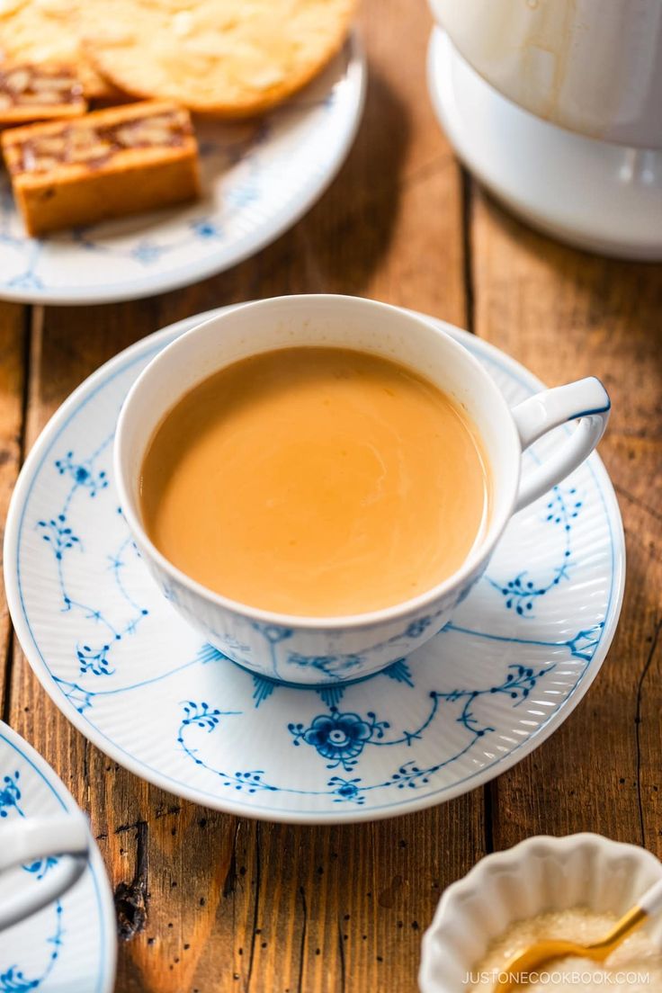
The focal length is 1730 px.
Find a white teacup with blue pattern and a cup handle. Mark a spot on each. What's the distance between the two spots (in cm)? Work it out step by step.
White teacup with blue pattern: pixel (393, 343), depth ~ 43.2 cm
Cup handle: pixel (552, 416), depth ~ 39.5 cm
Gap across the image ~ 4.0 cm
Depth gap = 43.2 - 39.5 = 3.7 cm
Distance = sqrt(gap across the image**2 + depth gap**2) = sqrt(4.0**2 + 3.7**2) = 5.4 cm
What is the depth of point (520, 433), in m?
0.398
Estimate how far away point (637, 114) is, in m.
0.454
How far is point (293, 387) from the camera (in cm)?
43.7
